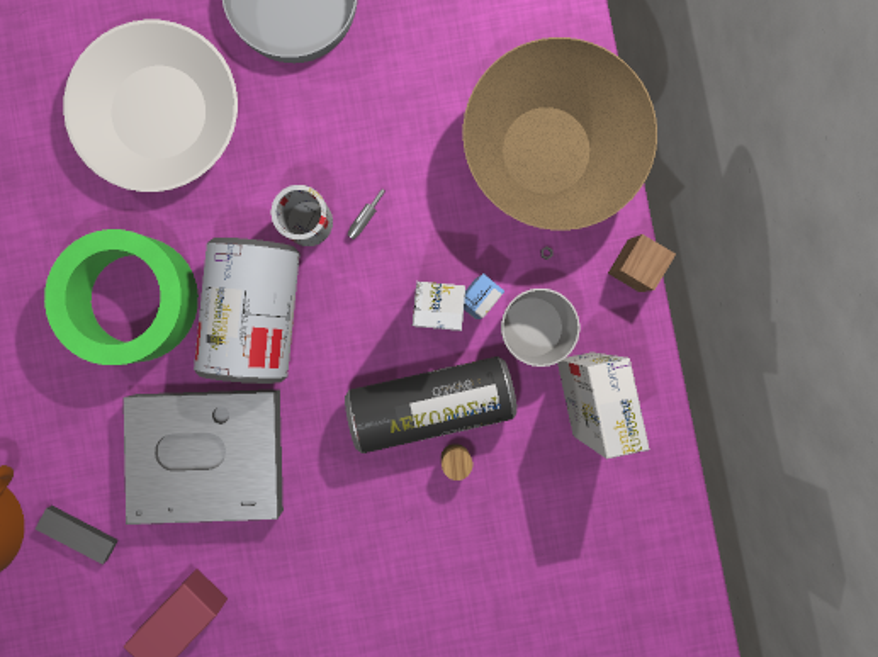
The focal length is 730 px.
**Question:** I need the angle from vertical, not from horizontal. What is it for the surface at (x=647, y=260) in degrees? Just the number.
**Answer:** 90

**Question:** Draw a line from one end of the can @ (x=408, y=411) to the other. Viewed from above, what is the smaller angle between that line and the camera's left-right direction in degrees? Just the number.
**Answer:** 13

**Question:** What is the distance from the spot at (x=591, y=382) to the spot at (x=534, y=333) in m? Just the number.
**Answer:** 0.11

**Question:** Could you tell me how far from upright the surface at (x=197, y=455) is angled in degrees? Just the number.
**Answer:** 90

